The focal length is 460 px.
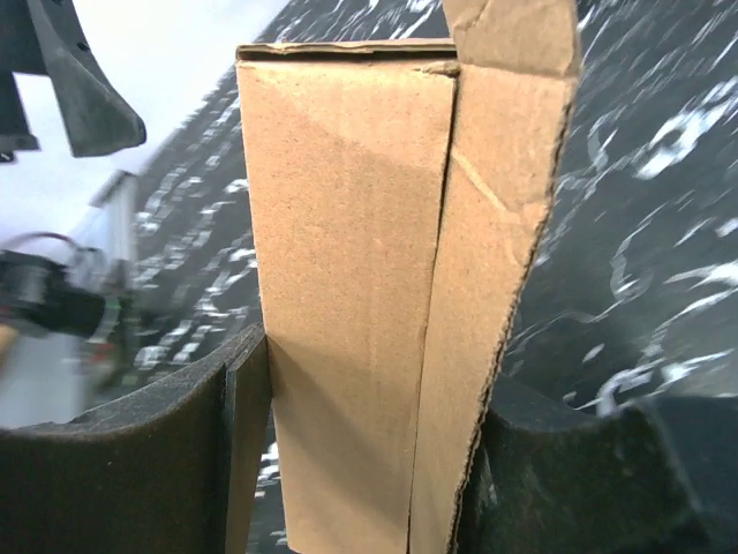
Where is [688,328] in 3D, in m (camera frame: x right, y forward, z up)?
(0.164, 0.231, -0.024)

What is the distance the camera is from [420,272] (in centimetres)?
10.2

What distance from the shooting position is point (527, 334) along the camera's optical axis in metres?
0.279

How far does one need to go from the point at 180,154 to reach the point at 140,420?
701 mm

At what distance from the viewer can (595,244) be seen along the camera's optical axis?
274 millimetres

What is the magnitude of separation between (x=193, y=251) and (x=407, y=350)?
501 millimetres

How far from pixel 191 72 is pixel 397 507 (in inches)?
29.12

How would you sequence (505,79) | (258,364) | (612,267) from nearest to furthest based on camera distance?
(505,79), (258,364), (612,267)

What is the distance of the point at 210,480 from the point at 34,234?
93.0cm

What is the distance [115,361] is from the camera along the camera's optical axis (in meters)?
0.566

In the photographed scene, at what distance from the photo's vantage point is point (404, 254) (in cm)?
10.2

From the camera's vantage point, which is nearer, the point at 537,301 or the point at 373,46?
the point at 373,46

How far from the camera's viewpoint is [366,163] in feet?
0.312

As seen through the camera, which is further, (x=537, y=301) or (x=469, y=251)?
(x=537, y=301)

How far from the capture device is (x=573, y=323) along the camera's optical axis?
26.5 cm

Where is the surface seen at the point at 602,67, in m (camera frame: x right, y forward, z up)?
(0.163, 0.314, 0.150)

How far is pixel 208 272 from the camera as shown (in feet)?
1.701

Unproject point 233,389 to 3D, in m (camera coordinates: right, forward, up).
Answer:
(-0.030, 0.100, -0.024)

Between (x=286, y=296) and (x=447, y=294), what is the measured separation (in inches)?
1.76

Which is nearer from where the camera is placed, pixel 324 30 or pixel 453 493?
pixel 453 493

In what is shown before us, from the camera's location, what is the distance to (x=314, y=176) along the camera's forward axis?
0.100m

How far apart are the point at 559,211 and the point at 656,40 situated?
13.2 cm

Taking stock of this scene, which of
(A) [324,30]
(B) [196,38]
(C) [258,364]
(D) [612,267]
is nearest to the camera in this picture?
(C) [258,364]
